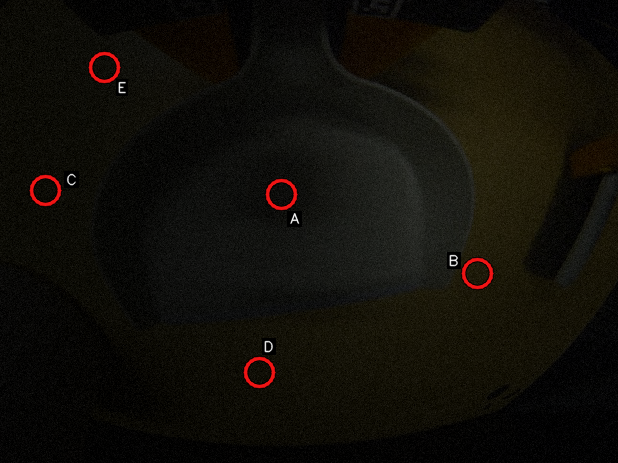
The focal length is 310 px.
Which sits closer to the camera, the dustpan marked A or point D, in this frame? the dustpan marked A
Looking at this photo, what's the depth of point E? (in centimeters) 12.3 cm
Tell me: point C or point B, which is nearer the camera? point C
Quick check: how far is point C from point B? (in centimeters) 35.2 cm
